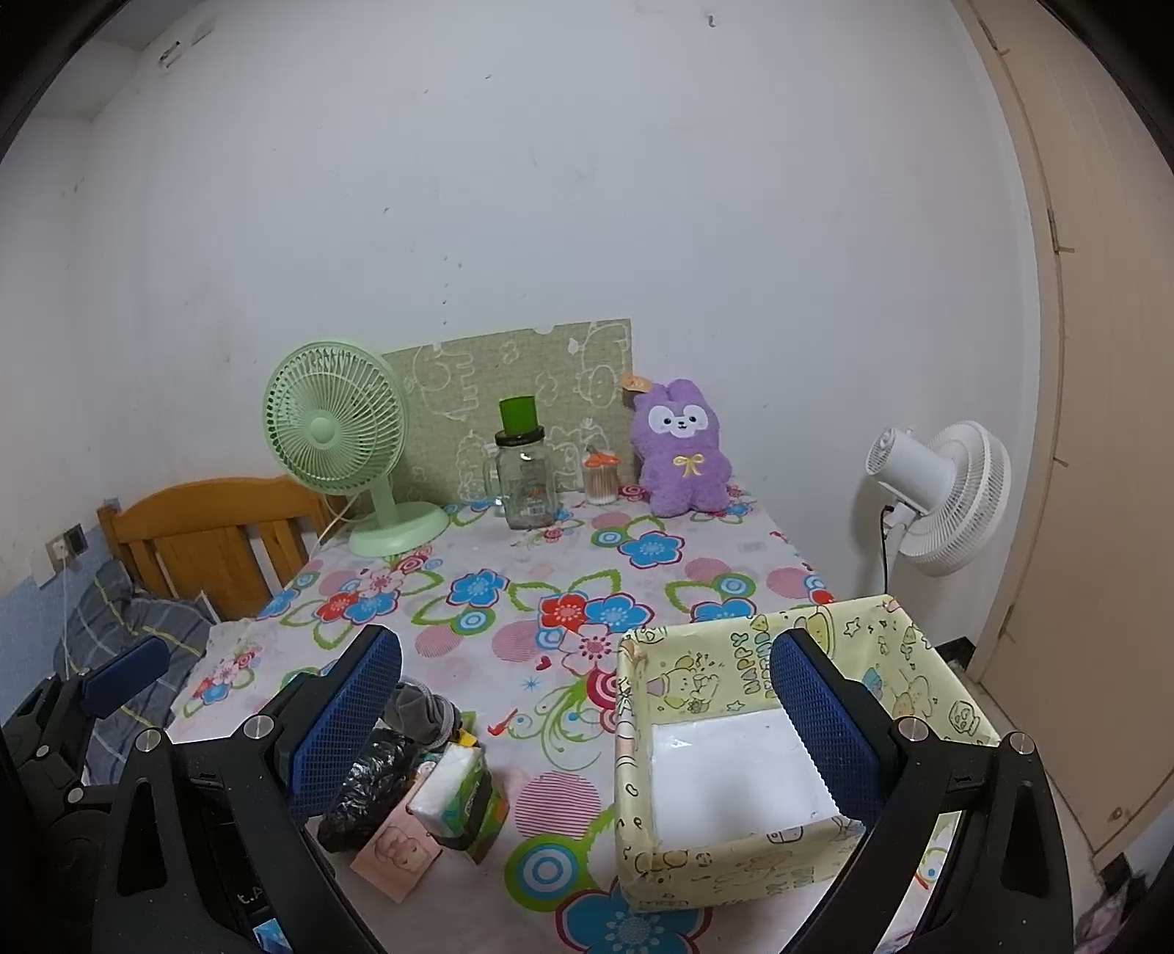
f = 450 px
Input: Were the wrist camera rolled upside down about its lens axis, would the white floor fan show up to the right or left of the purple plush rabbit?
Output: left
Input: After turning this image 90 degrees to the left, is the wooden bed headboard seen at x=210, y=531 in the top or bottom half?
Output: bottom
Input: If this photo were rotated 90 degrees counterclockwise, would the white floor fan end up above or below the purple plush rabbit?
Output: above
